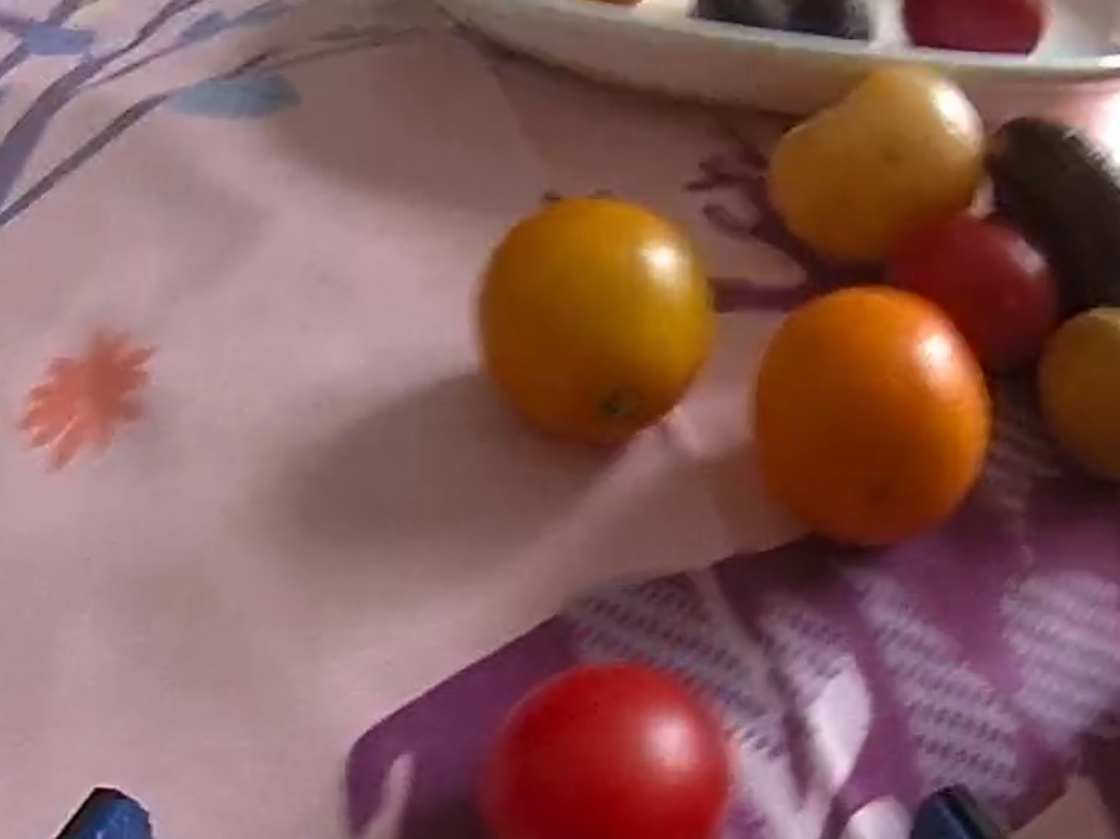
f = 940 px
Toward the large orange at (873,394): must the cherry tomato at (602,778) shift left or right in the frame? right
in this photo, which way does the large orange at (873,394) have to slide to end up at the yellow fruit at (594,292): right or left? left
Relative to where the cherry tomato at (602,778) is in the frame, is the yellow fruit at (594,292) up or down? up
With the gripper fingers opening to 50mm, is the yellow fruit at (594,292) too wide to fit between them? (yes/no) no
To get to the large orange at (873,394), does the cherry tomato at (602,778) need to travel up or down in the frame? up
